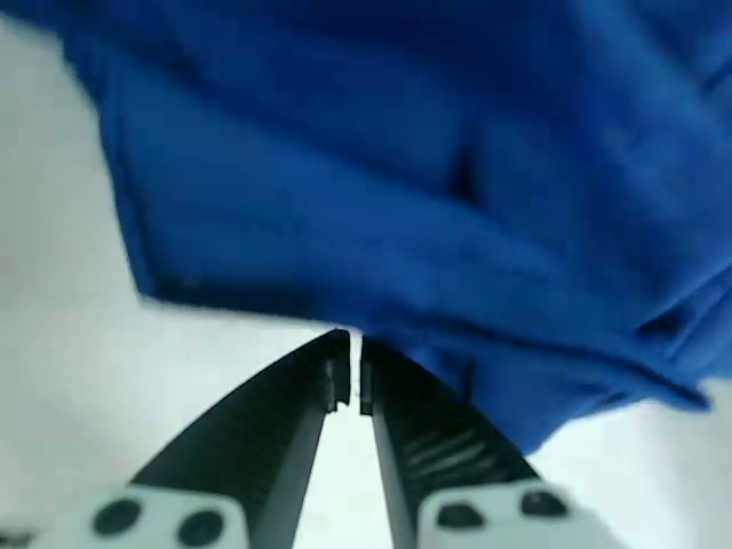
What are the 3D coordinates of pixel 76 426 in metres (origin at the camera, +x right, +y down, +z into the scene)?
(-0.092, 0.046, 0.159)

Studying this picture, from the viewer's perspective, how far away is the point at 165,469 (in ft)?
0.274

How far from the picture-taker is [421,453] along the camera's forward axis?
0.089 meters

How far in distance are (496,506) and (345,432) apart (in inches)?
3.44

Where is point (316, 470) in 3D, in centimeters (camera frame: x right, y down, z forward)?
(-1.9, 6.2, 16.4)

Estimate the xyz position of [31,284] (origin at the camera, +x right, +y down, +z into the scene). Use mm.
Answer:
(-93, 2, 139)

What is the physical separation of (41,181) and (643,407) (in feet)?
0.560

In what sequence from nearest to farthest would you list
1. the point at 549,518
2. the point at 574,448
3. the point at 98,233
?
the point at 549,518
the point at 98,233
the point at 574,448

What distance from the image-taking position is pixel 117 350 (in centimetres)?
14.7

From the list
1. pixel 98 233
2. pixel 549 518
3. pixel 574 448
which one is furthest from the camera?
pixel 574 448

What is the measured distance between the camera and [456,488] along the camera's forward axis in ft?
0.266

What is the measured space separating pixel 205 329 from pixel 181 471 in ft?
0.210

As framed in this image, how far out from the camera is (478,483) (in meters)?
0.082

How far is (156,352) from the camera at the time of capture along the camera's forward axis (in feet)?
0.481

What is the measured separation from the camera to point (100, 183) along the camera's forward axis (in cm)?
12.6

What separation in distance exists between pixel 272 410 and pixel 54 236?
3.09 inches

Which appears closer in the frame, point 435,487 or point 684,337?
point 435,487

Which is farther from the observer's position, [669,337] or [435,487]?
[669,337]

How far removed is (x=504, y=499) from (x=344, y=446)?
9.0 cm

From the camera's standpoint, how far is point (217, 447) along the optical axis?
0.293 ft

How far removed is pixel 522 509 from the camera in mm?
75

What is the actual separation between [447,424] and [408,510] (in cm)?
2.2

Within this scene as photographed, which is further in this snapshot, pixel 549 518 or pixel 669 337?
pixel 669 337
